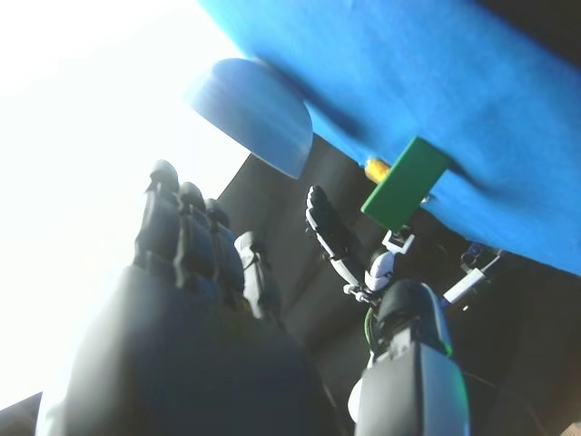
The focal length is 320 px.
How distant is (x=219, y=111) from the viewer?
0.691 ft

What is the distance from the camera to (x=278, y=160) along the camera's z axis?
241mm
